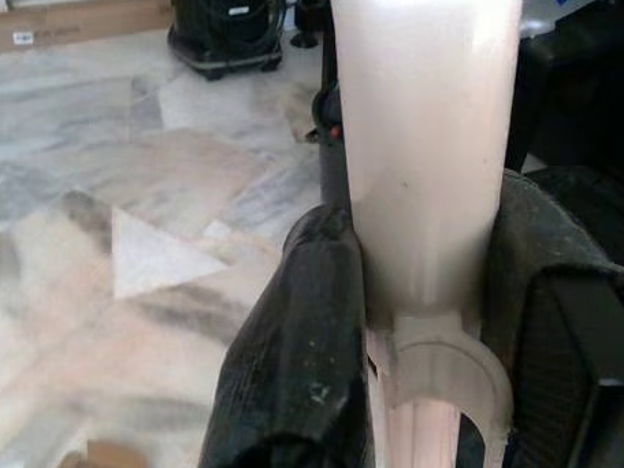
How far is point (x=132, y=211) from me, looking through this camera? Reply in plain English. The scene depth at point (x=132, y=211) is 117.3 cm.
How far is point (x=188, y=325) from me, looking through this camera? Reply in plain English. The scene depth at point (x=188, y=325) is 98.0 cm.
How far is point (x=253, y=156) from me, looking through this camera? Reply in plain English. The scene depth at point (x=253, y=156) is 131.0 cm.
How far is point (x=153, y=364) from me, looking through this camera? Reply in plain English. The scene depth at point (x=153, y=364) is 92.7 cm.
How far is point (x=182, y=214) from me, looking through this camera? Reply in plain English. The scene depth at point (x=182, y=214) is 117.1 cm.
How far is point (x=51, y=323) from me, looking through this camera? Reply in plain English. The scene depth at point (x=51, y=323) is 97.8 cm.
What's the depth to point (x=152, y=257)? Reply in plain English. From the viewpoint of this photo, point (x=152, y=257) is 108.5 cm away.
